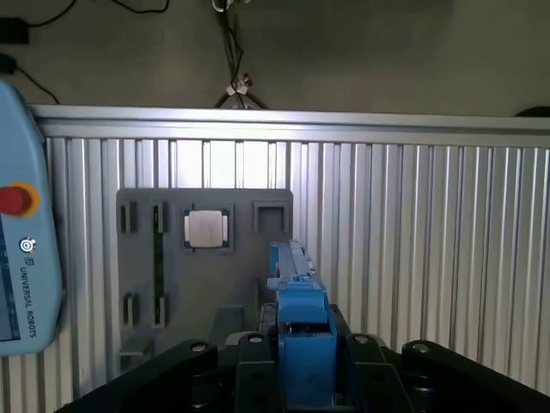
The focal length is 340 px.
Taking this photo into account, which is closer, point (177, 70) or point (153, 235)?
point (153, 235)

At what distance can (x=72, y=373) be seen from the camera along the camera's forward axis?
40.6 centimetres

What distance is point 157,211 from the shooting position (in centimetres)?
37.5

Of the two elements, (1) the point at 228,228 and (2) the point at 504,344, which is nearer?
(1) the point at 228,228

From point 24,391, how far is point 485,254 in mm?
600

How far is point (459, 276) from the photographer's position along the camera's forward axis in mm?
435

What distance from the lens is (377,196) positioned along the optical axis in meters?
0.42

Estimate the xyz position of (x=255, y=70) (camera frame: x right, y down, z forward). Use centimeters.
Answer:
(-6.8, -50.6, 121.8)

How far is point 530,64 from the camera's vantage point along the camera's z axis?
1313 mm

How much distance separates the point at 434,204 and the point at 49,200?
1.477 feet

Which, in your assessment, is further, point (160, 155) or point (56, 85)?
point (56, 85)

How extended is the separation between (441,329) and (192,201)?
0.36 meters

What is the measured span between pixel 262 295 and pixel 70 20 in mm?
1272

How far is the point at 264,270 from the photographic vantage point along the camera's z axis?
16.11 inches

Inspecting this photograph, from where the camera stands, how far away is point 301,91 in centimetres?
123.5

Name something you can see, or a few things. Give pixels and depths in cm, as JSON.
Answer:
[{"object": "teach pendant", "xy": [26, 249], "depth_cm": 35.7}, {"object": "disk", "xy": [296, 300], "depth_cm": 12.5}]

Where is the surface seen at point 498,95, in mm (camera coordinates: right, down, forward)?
(872, -449, 1304)

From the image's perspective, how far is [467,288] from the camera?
1.432 ft
